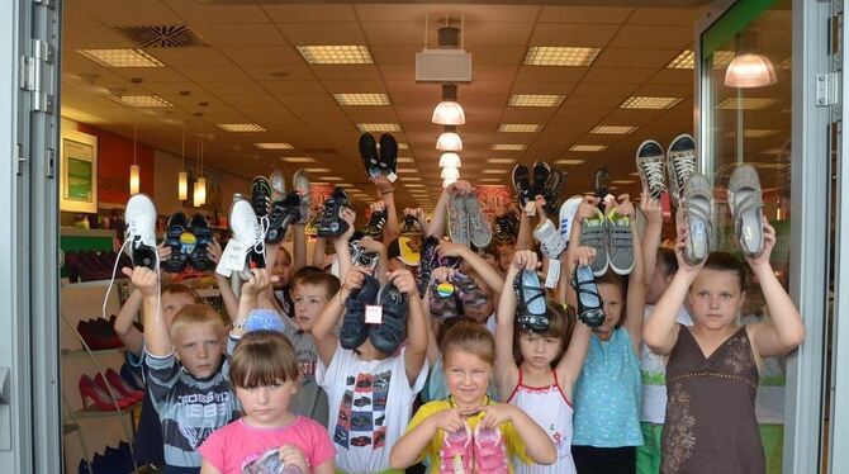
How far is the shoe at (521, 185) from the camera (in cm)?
311.4
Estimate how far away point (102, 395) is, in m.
3.822
